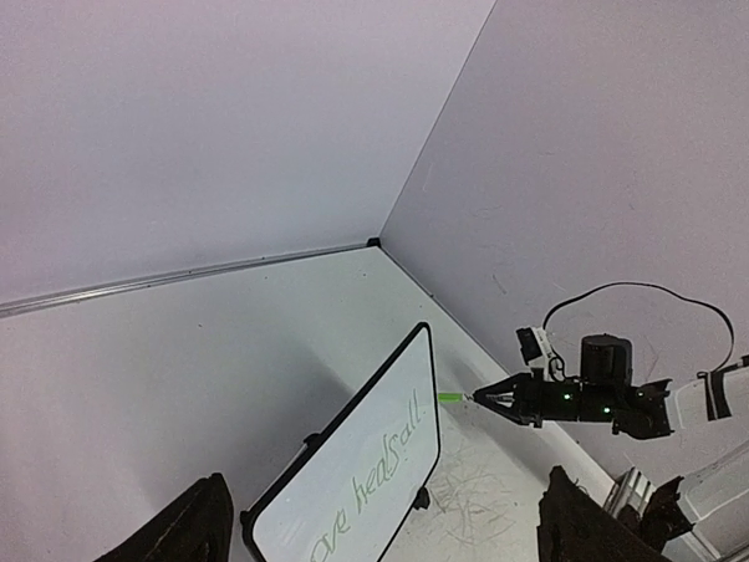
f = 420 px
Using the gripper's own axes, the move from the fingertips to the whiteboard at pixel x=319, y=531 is 0.054 metres to the left, 0.207 metres down and 0.116 metres forward.
